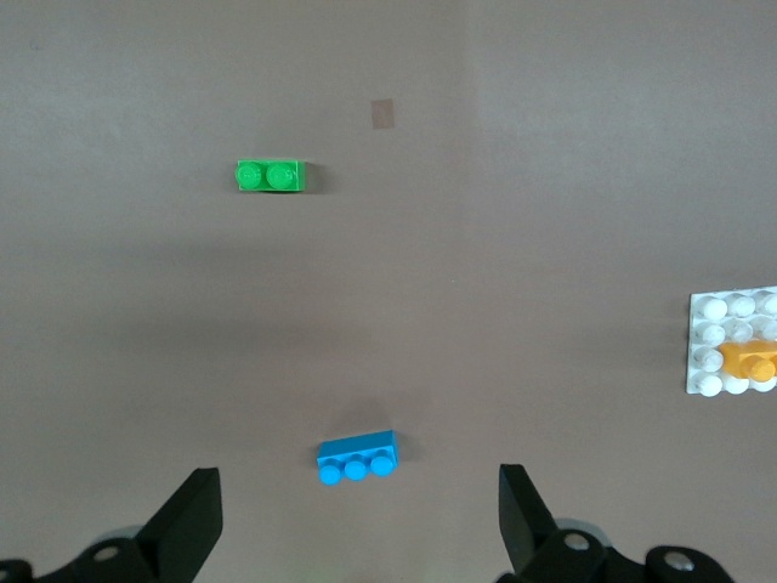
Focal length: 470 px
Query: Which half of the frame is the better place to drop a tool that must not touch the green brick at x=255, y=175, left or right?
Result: right
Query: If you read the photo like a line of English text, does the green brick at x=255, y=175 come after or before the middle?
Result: before
